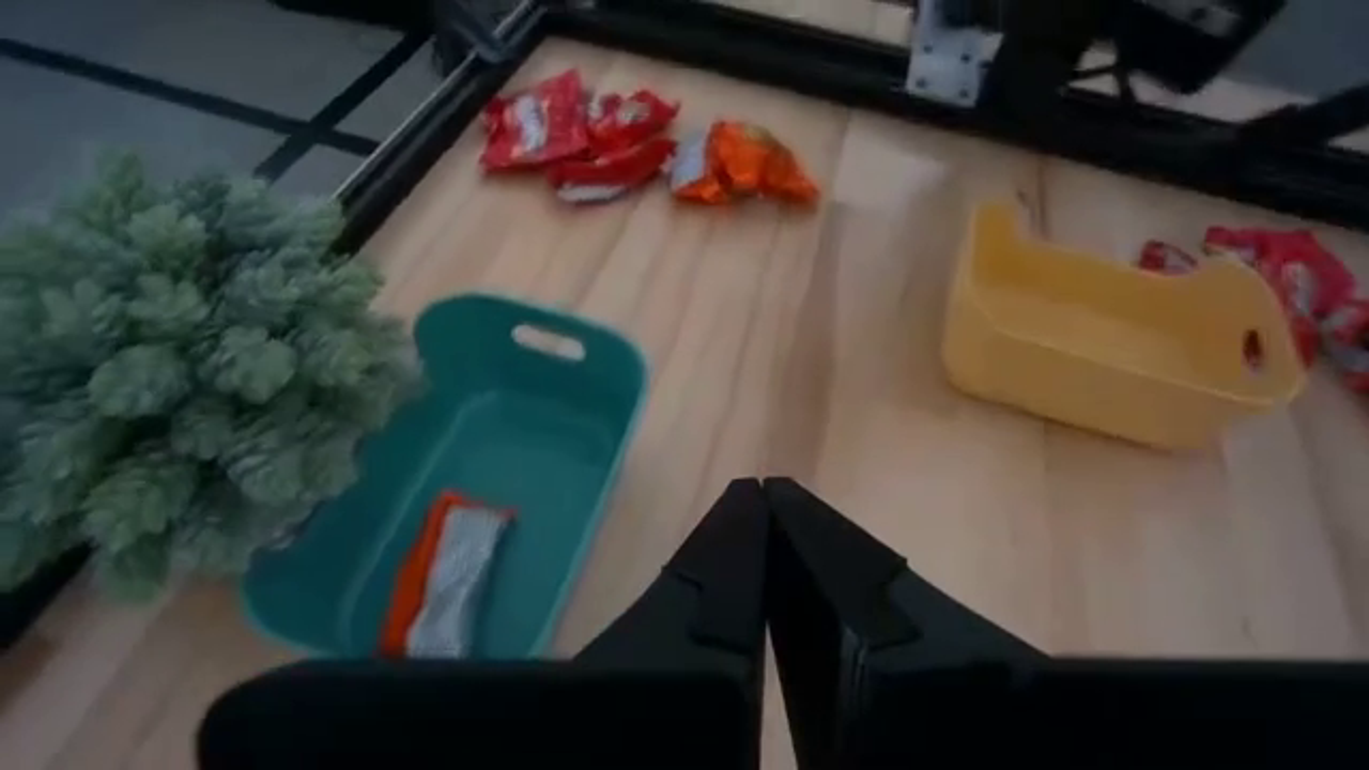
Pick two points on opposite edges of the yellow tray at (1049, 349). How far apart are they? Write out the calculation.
Actual span ≈ 16.0 cm
Edge pixels: (952, 292), (1301, 380)
Span in the image = √((1301 − 952)² + (380 − 292)²) = 360 px
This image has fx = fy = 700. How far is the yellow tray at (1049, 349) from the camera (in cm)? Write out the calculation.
Distance from the camera = focal length × actual span / span in the image = 700 × 16.0 / 360 = 31.1 cm
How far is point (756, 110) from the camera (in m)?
0.509
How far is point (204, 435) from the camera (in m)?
0.201
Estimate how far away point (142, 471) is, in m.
0.192
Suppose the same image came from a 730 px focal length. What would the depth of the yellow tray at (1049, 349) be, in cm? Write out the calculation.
Distance from the camera = focal length × actual span / span in the image = 730 × 16.0 / 360 = 32.4 cm
